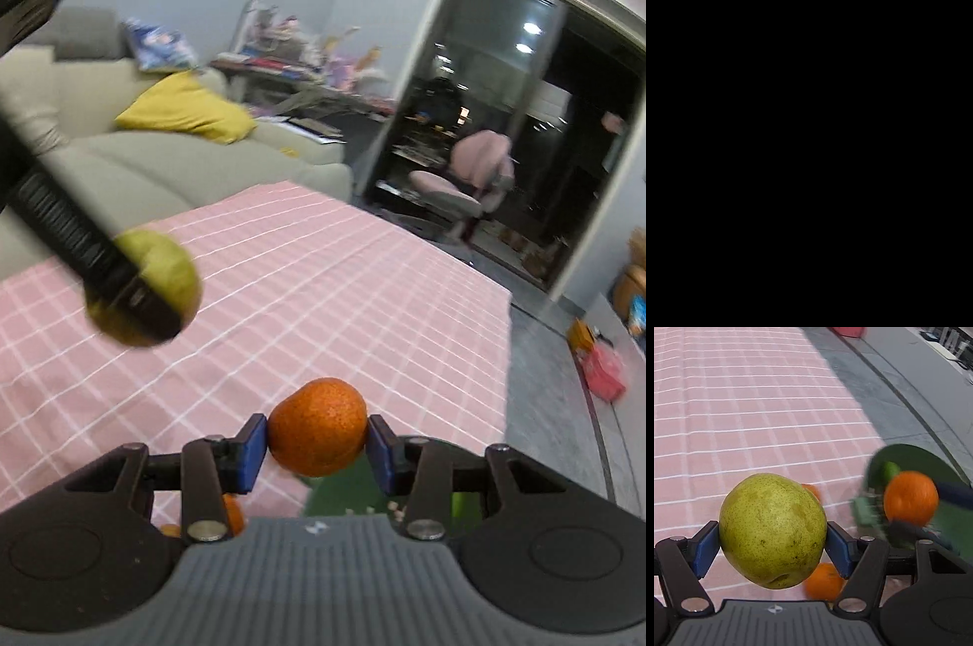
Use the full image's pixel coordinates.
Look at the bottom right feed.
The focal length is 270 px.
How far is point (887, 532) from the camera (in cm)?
18.7
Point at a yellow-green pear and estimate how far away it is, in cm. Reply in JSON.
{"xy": [772, 529], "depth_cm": 12.0}
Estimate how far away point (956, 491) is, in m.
0.173
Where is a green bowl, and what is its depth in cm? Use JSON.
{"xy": [957, 535], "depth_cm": 31.7}
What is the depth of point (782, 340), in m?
0.666
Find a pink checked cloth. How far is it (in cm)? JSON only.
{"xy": [687, 410], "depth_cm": 43.3}
